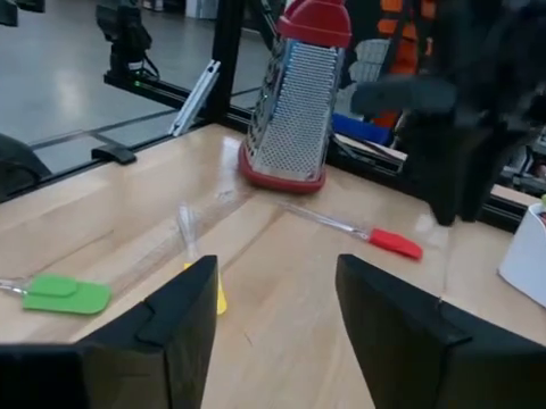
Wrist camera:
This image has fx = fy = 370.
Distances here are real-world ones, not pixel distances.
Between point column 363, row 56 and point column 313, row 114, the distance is 230 cm.
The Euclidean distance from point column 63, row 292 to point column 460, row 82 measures 31 cm.
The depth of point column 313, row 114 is 45 cm.
